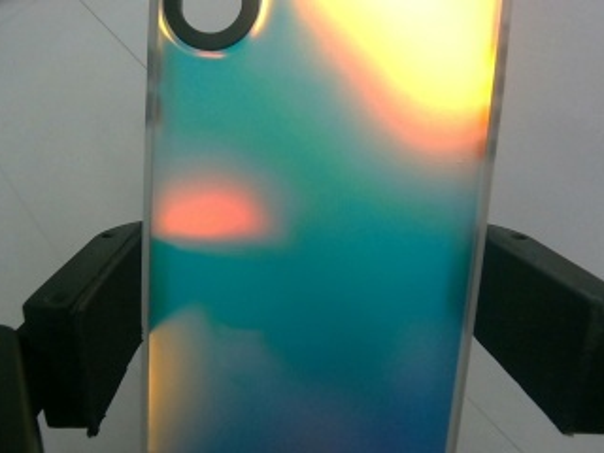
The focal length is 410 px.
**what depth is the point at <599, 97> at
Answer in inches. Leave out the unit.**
7.9

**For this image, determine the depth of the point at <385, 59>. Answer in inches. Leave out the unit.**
2.8

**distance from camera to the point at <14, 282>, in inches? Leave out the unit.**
7.0

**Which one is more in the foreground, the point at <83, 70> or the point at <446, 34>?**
point at <446, 34>

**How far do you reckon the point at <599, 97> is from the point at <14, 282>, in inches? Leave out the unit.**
11.2

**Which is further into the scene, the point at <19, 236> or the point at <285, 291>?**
point at <19, 236>

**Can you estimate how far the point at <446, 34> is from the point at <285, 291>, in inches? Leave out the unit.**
2.0

